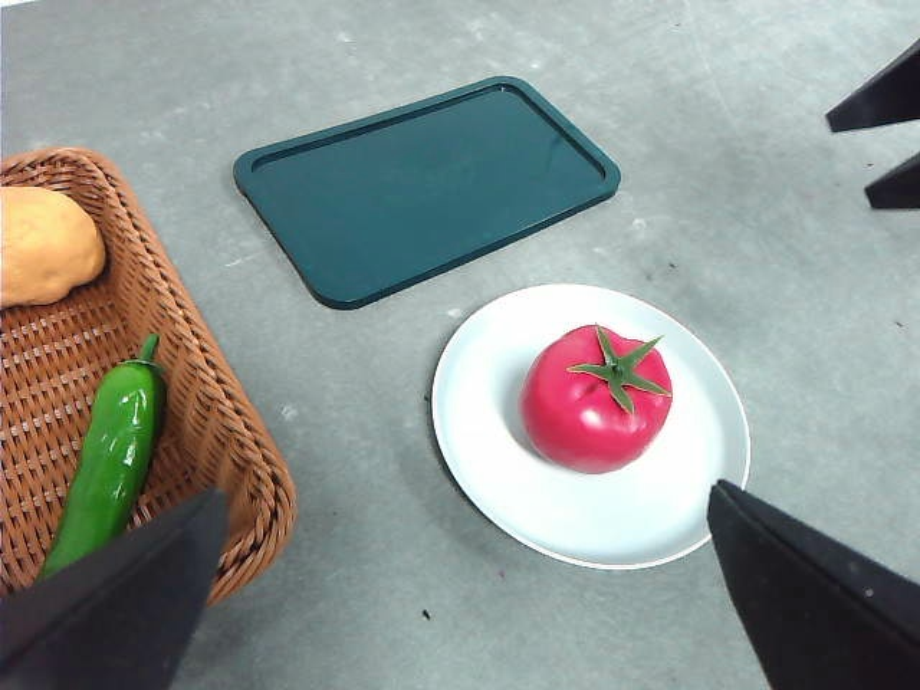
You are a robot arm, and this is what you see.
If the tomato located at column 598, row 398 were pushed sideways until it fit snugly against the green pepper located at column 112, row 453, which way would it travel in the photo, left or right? Left.
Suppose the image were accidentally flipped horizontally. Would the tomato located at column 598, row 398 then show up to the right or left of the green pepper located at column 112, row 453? Left.
